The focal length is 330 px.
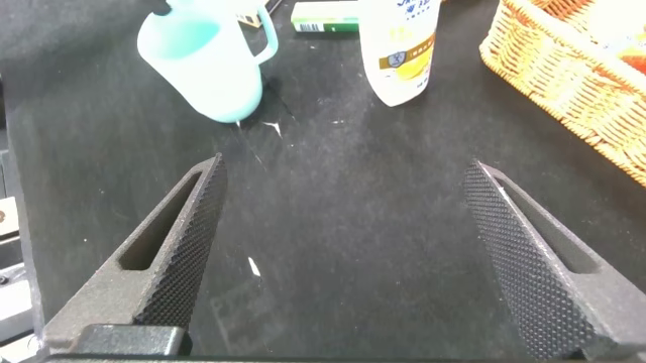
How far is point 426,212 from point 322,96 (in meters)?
0.150

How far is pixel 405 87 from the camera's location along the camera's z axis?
0.278m

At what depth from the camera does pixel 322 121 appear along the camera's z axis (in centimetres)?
30.9

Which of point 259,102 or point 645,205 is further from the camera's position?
point 259,102

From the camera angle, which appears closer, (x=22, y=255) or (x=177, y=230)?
(x=177, y=230)

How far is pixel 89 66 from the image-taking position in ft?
1.324

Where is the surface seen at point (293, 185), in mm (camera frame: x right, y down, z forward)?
(-24, 0, 289)

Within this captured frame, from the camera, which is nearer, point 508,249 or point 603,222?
point 508,249

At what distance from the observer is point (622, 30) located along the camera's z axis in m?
0.262

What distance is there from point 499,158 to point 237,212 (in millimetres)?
222

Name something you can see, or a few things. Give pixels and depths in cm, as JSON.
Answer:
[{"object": "teal cup", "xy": [207, 61], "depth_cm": 25.0}]

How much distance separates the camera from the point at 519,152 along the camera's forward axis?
0.260 metres

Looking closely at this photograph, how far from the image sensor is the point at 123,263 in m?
0.087

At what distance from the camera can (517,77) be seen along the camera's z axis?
0.273 meters

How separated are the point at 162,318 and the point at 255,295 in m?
0.183

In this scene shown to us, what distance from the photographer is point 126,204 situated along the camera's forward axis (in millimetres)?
315

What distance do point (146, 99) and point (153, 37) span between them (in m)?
0.118

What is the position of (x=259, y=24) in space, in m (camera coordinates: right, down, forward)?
(-0.069, -0.183, 0.371)
